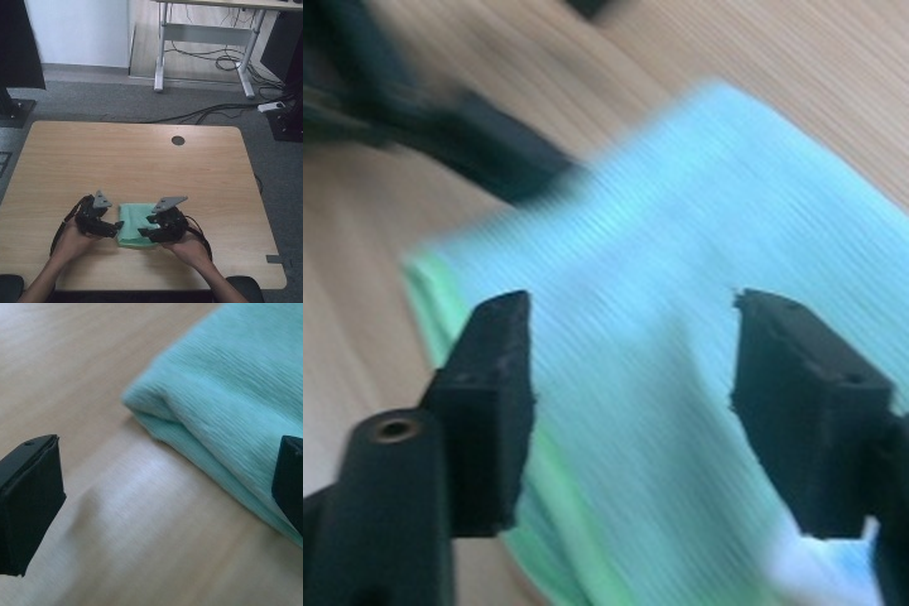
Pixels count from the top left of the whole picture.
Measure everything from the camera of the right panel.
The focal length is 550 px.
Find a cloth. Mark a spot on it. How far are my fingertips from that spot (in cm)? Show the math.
Where the fingertips would meet: at (630, 345), depth: about 11.2 cm
Cloth: at (710, 291), depth: about 16.7 cm
Ahead = object depth - fingertip depth = 16.7 - 11.2 = 5.5 cm
Right of the fingertips: about 2.9 cm
Down from the fingertips: about -1.2 cm
Total distance = sqrt(ahead^2 + right^2 + down^2) = sqrt(5.5^2 + 2.9^2 + (-1.2)^2) = 6.3 cm
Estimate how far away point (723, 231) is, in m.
0.18
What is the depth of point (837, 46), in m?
0.21
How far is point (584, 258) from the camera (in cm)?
17.6
